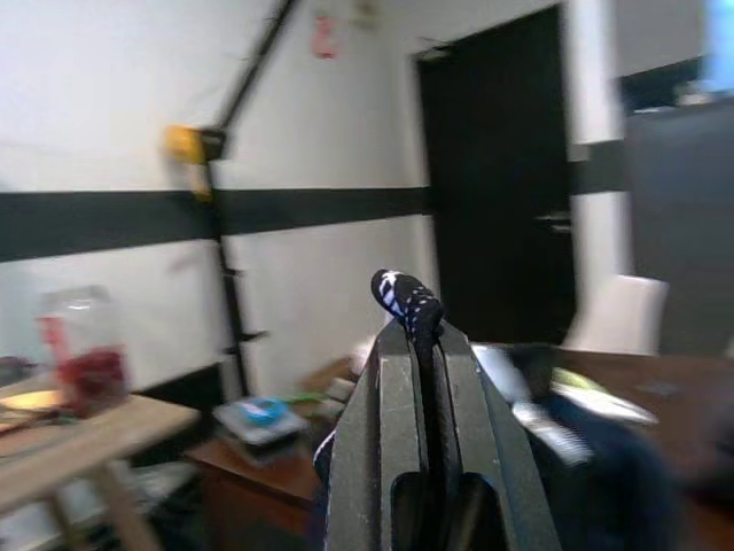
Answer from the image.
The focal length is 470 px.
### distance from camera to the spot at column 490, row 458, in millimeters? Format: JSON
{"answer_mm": 71}

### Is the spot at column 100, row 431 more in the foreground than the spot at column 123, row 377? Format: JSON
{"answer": true}

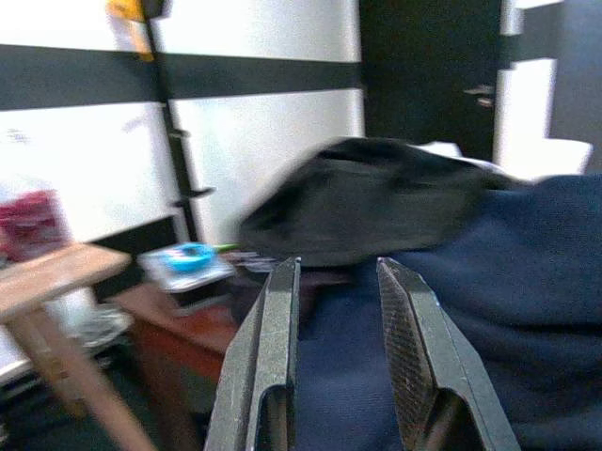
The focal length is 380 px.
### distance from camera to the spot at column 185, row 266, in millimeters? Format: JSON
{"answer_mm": 502}

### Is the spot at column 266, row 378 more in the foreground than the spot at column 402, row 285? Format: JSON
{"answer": true}

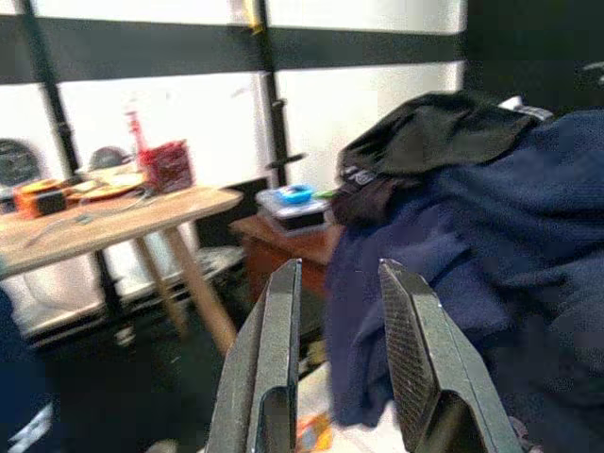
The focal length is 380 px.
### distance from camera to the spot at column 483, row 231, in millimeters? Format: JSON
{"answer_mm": 264}

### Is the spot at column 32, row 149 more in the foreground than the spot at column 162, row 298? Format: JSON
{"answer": true}

